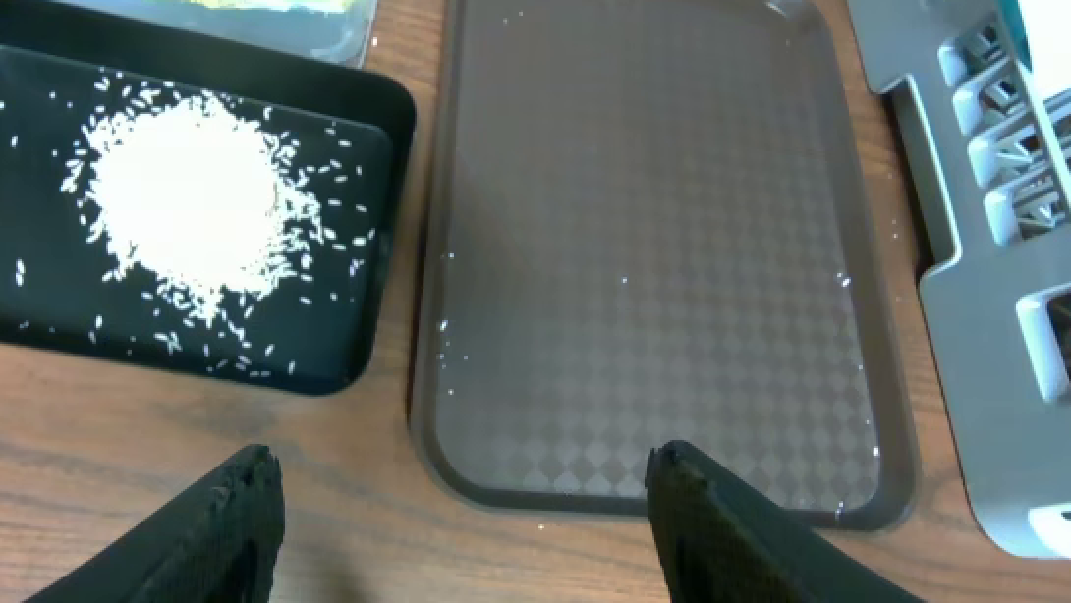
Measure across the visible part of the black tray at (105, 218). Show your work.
Real size ≈ 18.6 cm
Endpoints: (82, 354), (139, 21)
Size in the image = √((139 − 82)² + (354 − 21)²) = 338 px
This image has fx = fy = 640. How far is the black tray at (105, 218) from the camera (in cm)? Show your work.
Depth = focal length × real size / size in the image = 640 × 18.6 / 338 = 35.2 cm
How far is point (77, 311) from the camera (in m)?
0.325
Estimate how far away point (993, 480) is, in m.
0.371
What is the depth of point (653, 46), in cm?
46.8
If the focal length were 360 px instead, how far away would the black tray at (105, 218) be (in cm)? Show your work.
Depth = focal length × real size / size in the image = 360 × 18.6 / 338 = 19.8 cm
